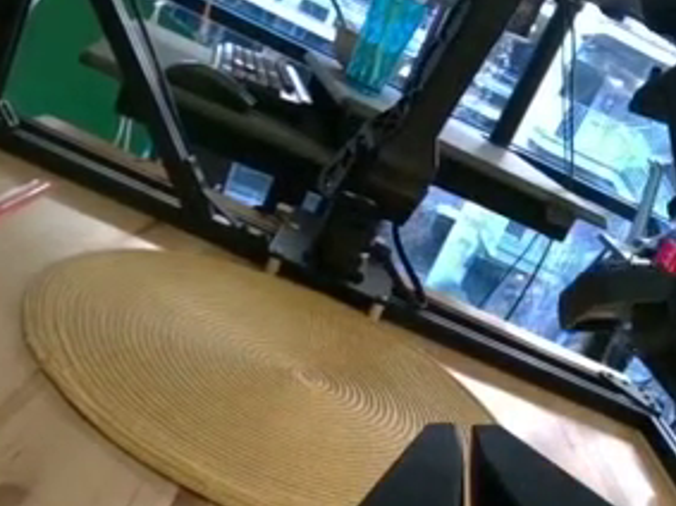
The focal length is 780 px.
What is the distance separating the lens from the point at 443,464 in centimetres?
8.8

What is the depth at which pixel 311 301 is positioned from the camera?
712 mm

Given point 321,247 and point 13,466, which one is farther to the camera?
point 321,247

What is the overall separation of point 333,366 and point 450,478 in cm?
51.6

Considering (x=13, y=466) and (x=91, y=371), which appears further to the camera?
(x=91, y=371)

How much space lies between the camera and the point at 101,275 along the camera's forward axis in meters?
0.57

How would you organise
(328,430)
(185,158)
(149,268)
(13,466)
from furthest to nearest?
(185,158) → (149,268) → (328,430) → (13,466)

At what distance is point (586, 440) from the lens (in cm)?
69.1

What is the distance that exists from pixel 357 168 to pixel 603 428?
35.0 cm

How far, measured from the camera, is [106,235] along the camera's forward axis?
65.5 centimetres

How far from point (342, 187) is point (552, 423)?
297mm

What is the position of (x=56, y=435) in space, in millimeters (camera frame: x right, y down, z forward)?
(-137, 90, 383)

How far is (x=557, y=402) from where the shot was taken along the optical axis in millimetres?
748

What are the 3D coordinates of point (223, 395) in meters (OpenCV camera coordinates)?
(-0.070, 0.089, 0.486)

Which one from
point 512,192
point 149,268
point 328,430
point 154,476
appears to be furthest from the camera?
point 512,192

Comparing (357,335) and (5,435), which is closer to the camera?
(5,435)

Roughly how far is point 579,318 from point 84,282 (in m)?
0.35

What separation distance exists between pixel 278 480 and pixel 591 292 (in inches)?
7.88

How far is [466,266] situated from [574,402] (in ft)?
8.48

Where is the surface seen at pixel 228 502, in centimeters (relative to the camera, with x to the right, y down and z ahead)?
(-5.5, 12.6, 38.6)

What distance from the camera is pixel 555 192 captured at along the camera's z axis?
118.6 cm

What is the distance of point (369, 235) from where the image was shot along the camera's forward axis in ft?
2.52

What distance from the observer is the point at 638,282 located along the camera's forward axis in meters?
0.33
